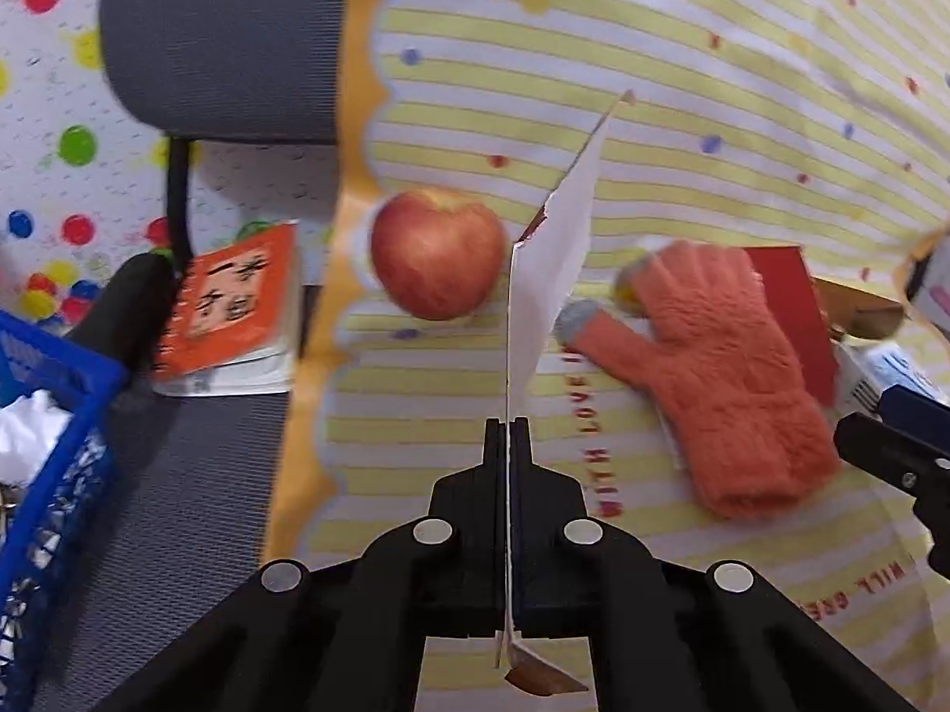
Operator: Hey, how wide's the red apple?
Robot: It's about 7.1 cm across.
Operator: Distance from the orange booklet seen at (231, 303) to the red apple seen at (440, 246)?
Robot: Around 11.5 cm.
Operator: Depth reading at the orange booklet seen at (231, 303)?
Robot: Somewhere near 22.4 cm.
